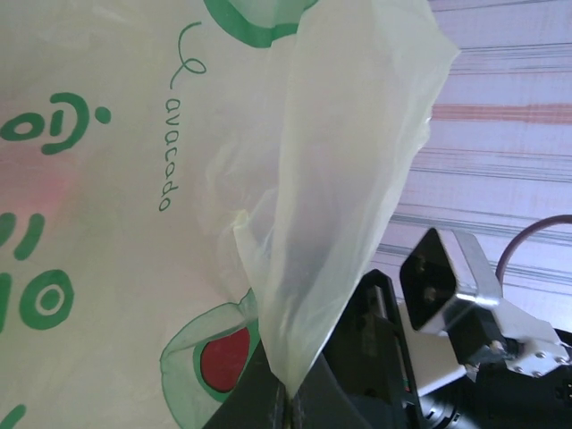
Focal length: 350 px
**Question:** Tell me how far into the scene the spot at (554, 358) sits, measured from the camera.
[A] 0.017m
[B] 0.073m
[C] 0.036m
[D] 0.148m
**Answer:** D

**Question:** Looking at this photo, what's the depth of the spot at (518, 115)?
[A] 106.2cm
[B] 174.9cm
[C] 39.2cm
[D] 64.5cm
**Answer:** D

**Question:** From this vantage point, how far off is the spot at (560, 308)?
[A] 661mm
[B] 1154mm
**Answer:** A

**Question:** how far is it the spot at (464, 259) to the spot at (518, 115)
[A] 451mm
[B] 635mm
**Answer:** B

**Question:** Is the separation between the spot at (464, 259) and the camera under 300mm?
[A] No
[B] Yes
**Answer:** B

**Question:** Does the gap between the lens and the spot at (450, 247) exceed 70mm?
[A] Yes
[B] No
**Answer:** A

